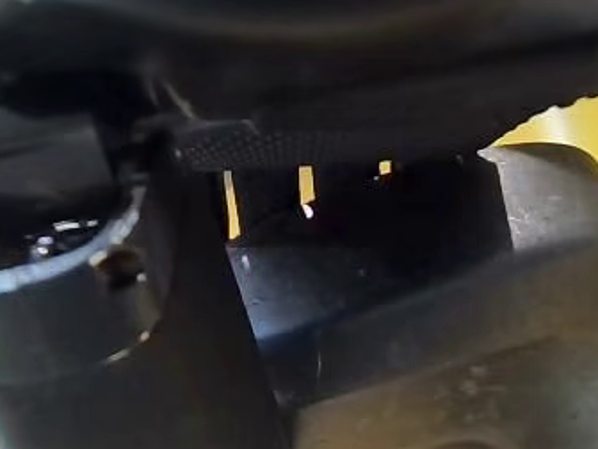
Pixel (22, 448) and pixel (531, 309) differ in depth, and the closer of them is pixel (22, 448).
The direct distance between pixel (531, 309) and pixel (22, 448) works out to 8 cm.
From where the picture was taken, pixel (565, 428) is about 10 cm away.
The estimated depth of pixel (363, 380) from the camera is 8 cm.
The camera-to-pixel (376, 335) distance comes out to 8 cm.
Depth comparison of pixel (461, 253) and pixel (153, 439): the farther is pixel (461, 253).
